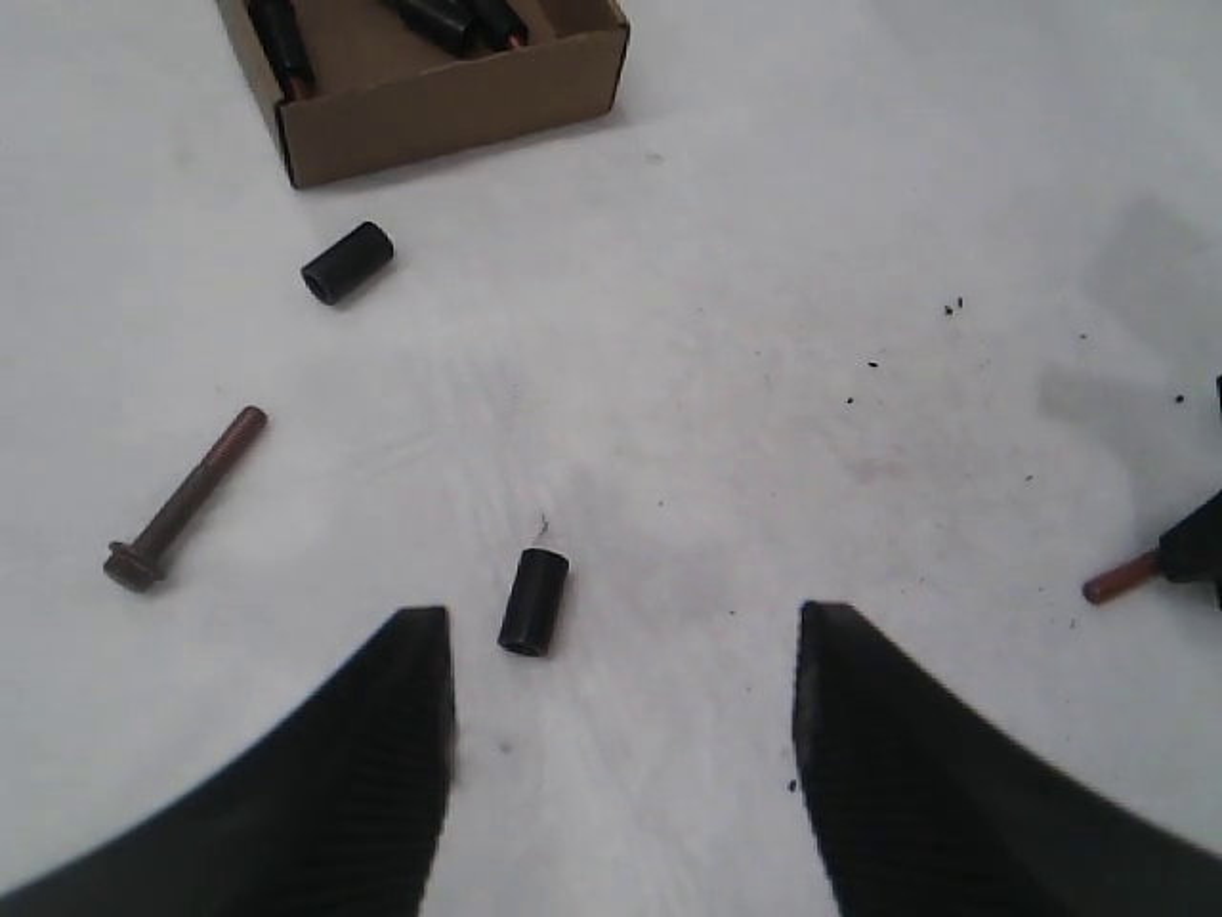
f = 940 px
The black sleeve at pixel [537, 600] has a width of 2 cm.
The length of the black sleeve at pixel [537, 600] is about 4 cm.
